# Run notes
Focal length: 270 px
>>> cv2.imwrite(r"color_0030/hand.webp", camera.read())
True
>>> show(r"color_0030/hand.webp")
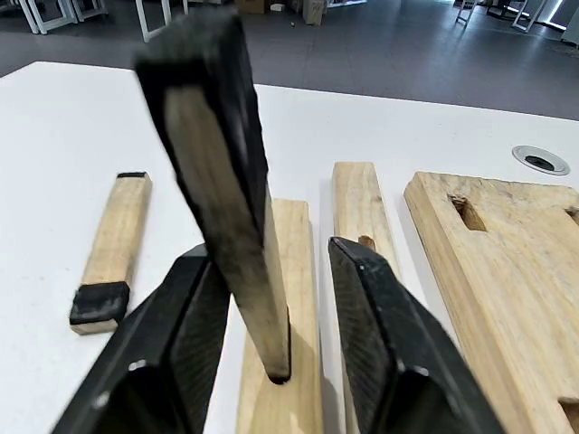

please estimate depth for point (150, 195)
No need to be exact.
around 23cm

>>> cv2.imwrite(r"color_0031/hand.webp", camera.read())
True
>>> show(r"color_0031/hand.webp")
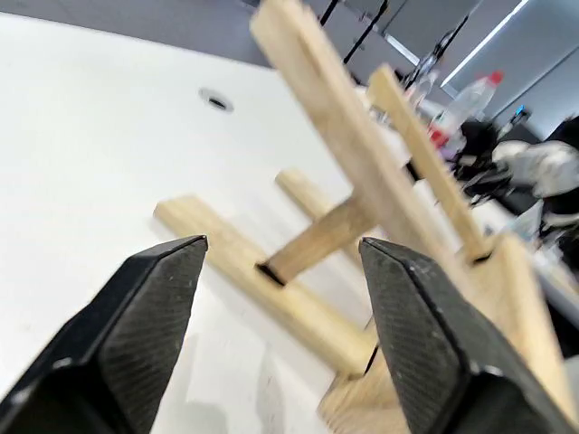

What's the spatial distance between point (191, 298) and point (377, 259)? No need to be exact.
around 6cm

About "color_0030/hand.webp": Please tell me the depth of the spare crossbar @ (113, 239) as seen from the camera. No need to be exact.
around 18cm

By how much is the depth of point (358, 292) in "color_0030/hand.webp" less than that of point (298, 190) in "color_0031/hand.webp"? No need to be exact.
31cm

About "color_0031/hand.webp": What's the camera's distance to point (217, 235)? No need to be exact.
around 24cm

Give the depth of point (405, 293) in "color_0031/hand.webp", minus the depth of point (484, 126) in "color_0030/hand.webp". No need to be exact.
-29cm

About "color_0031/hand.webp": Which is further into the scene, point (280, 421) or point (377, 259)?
point (280, 421)

